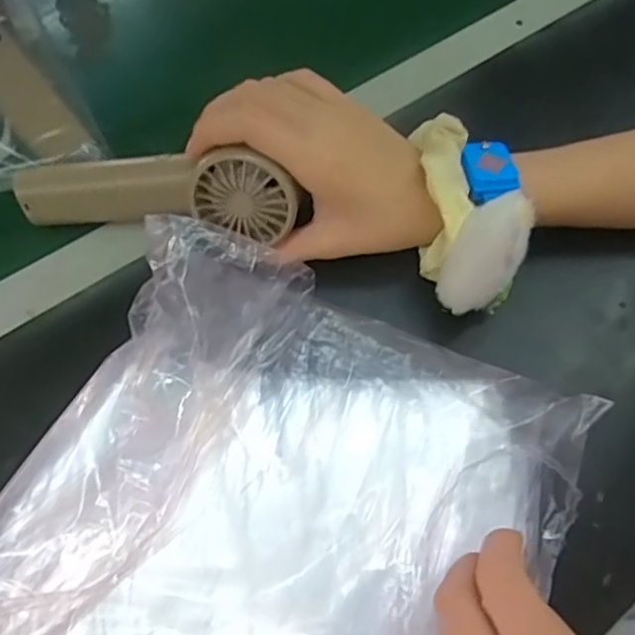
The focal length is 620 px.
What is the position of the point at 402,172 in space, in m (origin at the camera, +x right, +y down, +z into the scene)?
(0.045, -0.076, 0.329)

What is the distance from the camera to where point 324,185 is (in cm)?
31.3

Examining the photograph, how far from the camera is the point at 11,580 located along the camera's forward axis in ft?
0.914

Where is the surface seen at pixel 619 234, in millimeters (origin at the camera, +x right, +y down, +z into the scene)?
(183, -50, 366)

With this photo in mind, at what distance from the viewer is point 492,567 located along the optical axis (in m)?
0.223

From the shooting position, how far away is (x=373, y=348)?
334mm

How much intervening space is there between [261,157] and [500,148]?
0.423ft

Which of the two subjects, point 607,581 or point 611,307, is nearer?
point 607,581

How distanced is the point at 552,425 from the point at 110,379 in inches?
8.43

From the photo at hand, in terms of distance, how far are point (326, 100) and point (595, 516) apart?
259 mm

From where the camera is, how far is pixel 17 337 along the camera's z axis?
340 mm

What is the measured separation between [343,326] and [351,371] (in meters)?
0.025

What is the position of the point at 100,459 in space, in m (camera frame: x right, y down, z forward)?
(-0.099, 0.065, 0.289)

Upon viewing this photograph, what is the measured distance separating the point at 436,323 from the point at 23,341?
0.224 meters

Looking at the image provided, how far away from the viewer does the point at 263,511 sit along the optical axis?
0.306 metres

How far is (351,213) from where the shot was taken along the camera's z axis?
32.0cm

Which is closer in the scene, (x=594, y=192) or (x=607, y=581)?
(x=607, y=581)

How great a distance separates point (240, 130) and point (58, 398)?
6.36 inches

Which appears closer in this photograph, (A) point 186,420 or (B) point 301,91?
(A) point 186,420

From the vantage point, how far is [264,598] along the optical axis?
11.38 inches

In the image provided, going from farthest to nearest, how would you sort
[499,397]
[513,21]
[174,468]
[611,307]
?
1. [513,21]
2. [611,307]
3. [499,397]
4. [174,468]

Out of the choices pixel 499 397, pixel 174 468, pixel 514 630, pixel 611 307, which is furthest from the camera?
pixel 611 307

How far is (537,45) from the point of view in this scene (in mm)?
442
